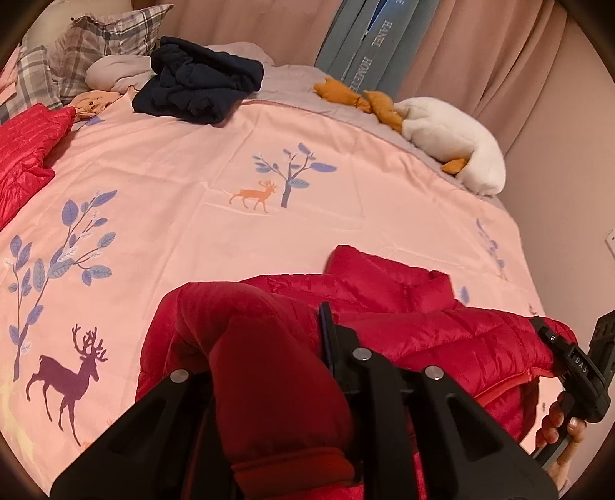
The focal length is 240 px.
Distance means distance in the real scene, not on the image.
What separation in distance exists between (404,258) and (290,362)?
33.0 centimetres

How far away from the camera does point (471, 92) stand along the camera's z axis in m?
0.84

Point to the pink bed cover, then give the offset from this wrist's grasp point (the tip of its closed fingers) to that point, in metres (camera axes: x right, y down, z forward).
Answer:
(231,154), offset (-0.132, -0.206, 0.256)

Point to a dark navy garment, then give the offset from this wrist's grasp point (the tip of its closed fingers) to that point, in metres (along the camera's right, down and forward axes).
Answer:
(200, 85), offset (-0.220, -0.382, 0.243)

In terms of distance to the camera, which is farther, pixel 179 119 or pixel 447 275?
pixel 179 119

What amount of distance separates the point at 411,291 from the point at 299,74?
98.6 centimetres

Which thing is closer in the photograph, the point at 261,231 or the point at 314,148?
the point at 261,231

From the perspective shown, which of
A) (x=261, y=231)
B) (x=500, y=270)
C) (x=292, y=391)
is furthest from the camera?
(x=500, y=270)

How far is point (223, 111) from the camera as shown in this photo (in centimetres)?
41.4

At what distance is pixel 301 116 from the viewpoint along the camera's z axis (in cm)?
48.3

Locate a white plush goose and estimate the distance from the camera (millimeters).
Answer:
(450,139), 582 millimeters

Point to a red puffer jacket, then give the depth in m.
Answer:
(388, 304), 0.245 m

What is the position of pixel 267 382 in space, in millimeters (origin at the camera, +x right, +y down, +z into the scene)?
(-11, 39, 61)

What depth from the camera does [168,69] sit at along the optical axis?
36.7 cm

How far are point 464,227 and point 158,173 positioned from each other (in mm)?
685

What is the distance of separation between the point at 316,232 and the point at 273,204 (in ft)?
0.24

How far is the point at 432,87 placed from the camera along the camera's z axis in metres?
0.89

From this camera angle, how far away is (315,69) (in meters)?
0.91

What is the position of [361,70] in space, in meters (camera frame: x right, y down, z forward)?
(0.289, -0.919, 0.936)

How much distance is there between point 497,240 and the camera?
58.8 centimetres

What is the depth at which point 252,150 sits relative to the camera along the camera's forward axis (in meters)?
0.42
